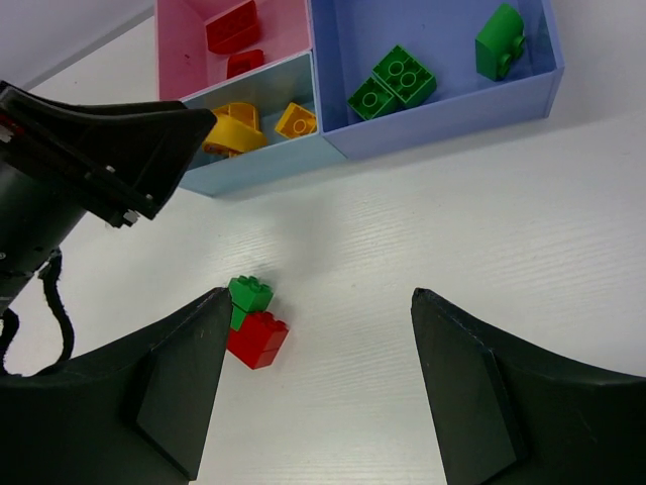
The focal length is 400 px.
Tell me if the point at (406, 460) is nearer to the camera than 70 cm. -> yes
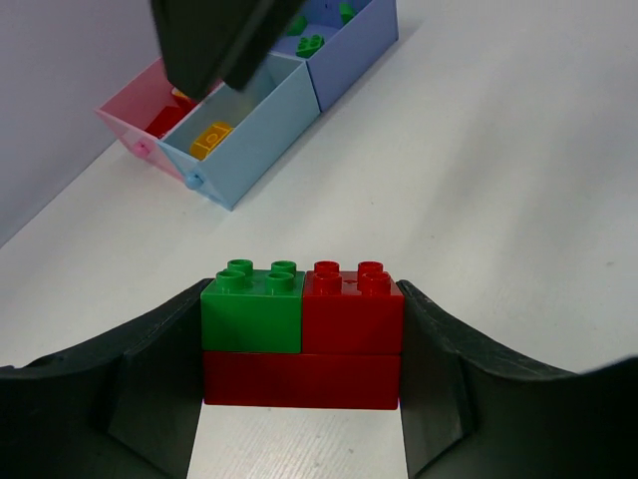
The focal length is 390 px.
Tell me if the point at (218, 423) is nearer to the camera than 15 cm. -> no
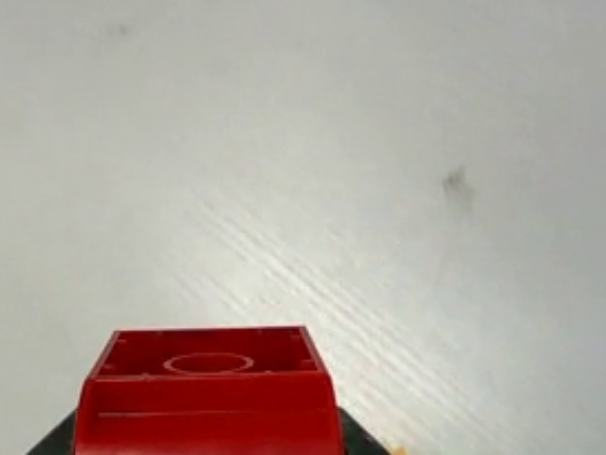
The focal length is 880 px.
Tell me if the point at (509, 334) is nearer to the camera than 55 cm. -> yes
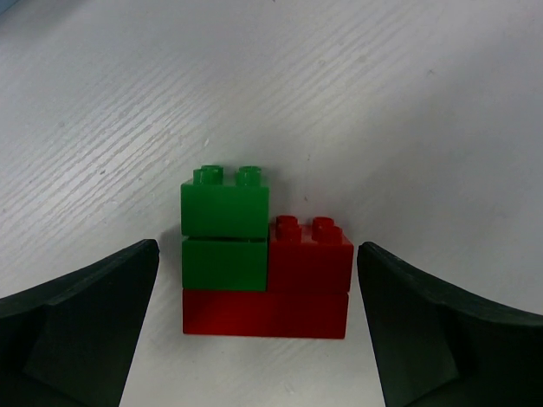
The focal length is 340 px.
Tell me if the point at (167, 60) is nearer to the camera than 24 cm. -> yes
